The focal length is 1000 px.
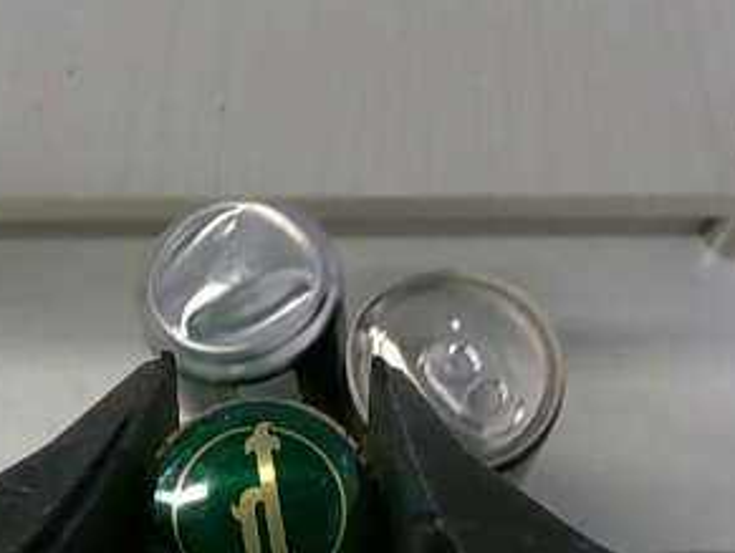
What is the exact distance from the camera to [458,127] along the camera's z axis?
15.02 inches

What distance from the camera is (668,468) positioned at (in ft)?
1.279

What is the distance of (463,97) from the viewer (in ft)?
1.271

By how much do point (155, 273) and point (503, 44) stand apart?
195 millimetres

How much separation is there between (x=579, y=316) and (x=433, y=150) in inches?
3.88

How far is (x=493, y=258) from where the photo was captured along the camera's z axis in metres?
0.429

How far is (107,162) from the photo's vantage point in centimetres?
37.8

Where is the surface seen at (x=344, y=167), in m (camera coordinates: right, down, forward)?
(-0.009, -0.041, 0.375)

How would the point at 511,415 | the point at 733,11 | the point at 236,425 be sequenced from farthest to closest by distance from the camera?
the point at 733,11, the point at 511,415, the point at 236,425

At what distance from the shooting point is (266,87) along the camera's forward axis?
39.2 centimetres

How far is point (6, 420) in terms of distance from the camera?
400 millimetres

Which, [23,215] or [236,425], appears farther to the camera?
[23,215]

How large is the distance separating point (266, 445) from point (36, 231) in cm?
35.1

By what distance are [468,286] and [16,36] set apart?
0.247 meters

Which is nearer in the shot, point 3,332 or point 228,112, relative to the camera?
point 228,112

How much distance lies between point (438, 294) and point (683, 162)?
6.14 inches

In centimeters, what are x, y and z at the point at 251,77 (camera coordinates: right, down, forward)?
(-4.7, -8.0, 39.4)

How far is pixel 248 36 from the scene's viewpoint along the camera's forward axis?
403 mm

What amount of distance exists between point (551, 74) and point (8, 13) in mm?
227

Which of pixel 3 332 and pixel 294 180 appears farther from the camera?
pixel 3 332

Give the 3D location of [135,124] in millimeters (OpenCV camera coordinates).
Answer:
(-91, -60, 385)

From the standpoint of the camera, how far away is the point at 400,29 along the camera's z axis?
0.402 meters

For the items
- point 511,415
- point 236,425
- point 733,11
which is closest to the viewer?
point 236,425
